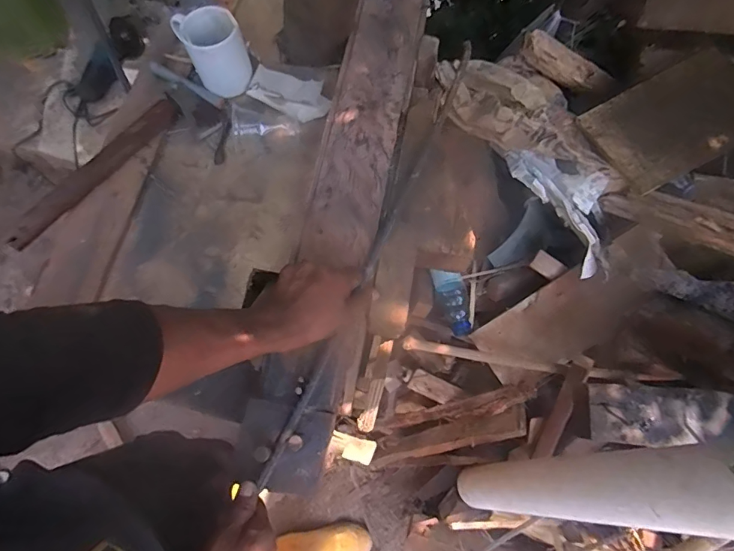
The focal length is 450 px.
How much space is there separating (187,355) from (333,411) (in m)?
0.20

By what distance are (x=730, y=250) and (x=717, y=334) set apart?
143 mm

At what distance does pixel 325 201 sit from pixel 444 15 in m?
0.75

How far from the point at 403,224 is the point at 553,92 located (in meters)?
0.56

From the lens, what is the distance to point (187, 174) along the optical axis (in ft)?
2.18

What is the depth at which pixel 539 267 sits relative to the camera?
896mm

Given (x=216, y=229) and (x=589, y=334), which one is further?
(x=589, y=334)

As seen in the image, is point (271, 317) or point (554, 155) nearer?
point (271, 317)

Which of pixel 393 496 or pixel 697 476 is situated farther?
pixel 393 496

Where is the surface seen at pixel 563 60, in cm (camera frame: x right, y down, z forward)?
(38.9, -42.4, 89.1)

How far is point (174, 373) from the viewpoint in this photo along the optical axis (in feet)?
1.21

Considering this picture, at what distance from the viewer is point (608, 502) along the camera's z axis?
55.7cm

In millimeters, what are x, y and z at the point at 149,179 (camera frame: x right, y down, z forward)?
(-317, -139, 658)

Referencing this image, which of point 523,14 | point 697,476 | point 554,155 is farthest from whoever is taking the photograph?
point 523,14

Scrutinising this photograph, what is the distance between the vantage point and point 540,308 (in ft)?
2.94

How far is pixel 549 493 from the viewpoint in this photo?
67.8 cm

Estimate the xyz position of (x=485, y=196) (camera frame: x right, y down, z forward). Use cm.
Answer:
(25.8, -17.2, 98.4)

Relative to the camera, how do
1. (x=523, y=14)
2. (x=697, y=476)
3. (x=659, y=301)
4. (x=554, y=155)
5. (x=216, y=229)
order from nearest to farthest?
(x=697, y=476) < (x=216, y=229) < (x=554, y=155) < (x=659, y=301) < (x=523, y=14)

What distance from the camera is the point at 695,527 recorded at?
45.9 cm

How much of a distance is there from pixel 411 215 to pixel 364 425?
0.28 metres

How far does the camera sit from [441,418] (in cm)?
100.1

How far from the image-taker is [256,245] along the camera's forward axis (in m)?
0.63

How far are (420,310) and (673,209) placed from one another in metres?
0.48
